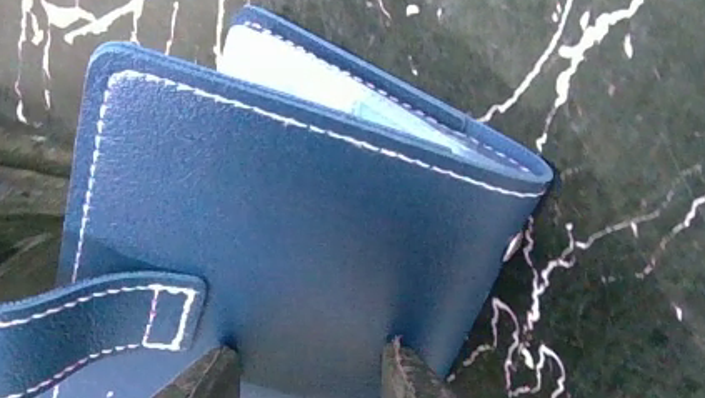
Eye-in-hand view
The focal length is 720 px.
<question>What's the distance to the card holder at [304, 218] from the camera position? (in cm)</question>
<answer>Relative to the camera, the card holder at [304, 218] sits at a depth of 12.9 centimeters.</answer>
<question>camera to point [350, 119] distance pls
(in cm)</question>
<answer>By my estimate, point [350, 119] is 12.2 centimeters from the camera.</answer>
<question>How far away from the viewer does point [447, 262] sit? (in cm)</question>
<answer>By my estimate, point [447, 262] is 13.1 centimeters from the camera.</answer>
<question>Is point [54, 122] further away from the camera than point [330, 114]? True or false?</question>
<answer>True.</answer>
<question>What's the distance between the card holder at [304, 218] and point [54, 122]? (in cm)</question>
<answer>The actual distance between the card holder at [304, 218] and point [54, 122] is close to 12.2 centimeters.</answer>
